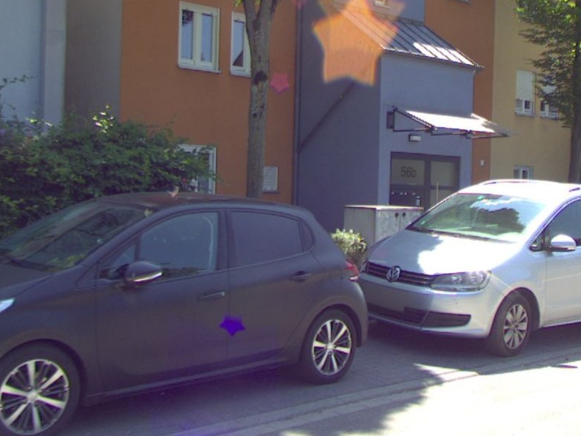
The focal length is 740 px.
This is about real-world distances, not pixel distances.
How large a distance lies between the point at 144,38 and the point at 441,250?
27.1ft

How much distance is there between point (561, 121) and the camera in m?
22.9

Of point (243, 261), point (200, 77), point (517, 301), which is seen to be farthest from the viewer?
point (200, 77)

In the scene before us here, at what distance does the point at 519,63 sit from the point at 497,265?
1551cm

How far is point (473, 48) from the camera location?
20035 millimetres

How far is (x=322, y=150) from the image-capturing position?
15.7 meters

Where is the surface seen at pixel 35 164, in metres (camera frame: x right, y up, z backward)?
(-2.64, 0.53, -7.53)

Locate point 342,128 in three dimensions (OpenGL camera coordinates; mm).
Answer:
(1042, 1777, -15250)

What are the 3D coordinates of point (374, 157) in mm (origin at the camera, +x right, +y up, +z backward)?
(1623, 1143, -14529)

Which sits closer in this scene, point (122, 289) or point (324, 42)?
point (122, 289)

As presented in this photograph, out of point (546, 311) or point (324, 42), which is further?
point (324, 42)

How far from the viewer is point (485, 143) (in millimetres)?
20615

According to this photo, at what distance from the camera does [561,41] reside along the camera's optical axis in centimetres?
1988

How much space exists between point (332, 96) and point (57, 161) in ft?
28.4

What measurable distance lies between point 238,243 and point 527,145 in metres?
18.1

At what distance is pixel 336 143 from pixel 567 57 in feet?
24.8

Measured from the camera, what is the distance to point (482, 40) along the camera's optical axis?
2024cm

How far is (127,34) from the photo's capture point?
13.6 meters

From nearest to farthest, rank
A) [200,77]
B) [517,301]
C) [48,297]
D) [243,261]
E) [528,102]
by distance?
1. [48,297]
2. [243,261]
3. [517,301]
4. [200,77]
5. [528,102]

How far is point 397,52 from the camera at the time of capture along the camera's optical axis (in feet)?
47.9

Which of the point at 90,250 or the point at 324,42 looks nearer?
the point at 90,250

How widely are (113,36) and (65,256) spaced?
991 cm

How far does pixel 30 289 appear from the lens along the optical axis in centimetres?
442
